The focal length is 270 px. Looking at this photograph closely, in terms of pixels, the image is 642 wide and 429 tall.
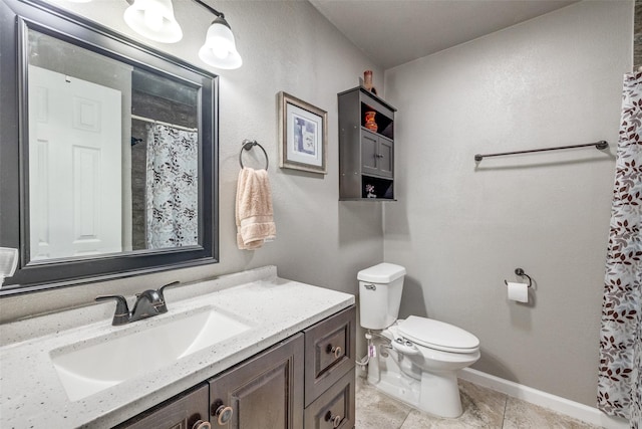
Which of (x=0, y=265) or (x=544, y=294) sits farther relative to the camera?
(x=544, y=294)

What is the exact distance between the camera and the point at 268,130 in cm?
138

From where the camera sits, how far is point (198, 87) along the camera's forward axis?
3.61 ft

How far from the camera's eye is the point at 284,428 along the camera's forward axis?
781 millimetres

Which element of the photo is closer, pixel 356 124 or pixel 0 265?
pixel 0 265

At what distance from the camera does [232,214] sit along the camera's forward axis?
4.00ft

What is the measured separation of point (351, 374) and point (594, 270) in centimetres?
158

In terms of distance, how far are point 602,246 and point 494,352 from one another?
94 cm

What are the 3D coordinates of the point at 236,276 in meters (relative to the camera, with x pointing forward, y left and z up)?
(1.20, 0.38, -0.28)

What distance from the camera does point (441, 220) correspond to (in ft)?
6.81

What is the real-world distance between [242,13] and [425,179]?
164 centimetres

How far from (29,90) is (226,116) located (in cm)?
60

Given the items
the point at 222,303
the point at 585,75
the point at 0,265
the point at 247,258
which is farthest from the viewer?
the point at 585,75

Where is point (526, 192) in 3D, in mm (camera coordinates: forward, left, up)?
(1765, -1351, 145)

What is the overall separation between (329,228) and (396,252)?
0.82 metres

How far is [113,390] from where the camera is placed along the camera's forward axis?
1.67ft

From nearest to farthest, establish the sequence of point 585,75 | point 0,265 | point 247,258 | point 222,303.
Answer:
1. point 0,265
2. point 222,303
3. point 247,258
4. point 585,75

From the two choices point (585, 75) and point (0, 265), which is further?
point (585, 75)

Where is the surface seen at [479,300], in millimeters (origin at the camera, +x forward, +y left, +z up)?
(1924, -1142, -620)

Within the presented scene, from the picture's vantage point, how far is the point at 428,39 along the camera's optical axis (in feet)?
6.33

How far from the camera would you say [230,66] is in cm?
110

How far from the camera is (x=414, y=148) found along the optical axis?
7.17 feet

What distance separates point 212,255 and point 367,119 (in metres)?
1.38
